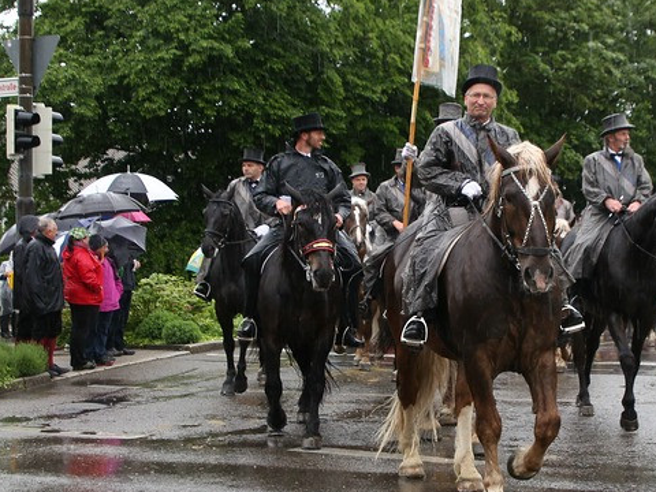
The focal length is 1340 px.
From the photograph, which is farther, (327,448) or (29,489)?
(327,448)

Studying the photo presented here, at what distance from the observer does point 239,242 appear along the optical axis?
1464 cm

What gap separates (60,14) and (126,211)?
1714 cm

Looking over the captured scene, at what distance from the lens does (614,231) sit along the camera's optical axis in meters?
12.9

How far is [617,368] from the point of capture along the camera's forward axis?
17.9 metres

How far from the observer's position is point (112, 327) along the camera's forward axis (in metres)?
20.0

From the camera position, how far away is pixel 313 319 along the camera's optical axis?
11369mm

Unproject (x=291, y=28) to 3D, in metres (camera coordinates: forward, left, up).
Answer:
(33.71, 0.90, 5.48)

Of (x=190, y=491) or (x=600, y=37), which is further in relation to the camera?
(x=600, y=37)

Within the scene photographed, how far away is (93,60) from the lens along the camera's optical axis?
33.1 metres

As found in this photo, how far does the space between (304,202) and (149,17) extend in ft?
75.1

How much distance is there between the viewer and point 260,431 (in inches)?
470

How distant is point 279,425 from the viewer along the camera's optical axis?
37.8 feet

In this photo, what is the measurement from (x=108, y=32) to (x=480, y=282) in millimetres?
27547

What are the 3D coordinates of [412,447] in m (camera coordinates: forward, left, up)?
(9.54, -0.60, -1.44)

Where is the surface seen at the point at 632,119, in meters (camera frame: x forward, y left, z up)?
(45.54, -10.53, 4.39)

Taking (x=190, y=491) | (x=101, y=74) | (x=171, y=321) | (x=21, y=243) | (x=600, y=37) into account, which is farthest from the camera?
(x=600, y=37)

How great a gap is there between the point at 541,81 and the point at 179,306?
74.7 ft

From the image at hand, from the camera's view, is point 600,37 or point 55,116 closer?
point 55,116

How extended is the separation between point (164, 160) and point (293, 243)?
24390 mm

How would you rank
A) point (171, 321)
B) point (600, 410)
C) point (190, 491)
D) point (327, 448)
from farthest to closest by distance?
1. point (171, 321)
2. point (600, 410)
3. point (327, 448)
4. point (190, 491)

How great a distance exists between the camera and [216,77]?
32931mm

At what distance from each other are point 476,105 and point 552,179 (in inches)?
46.0
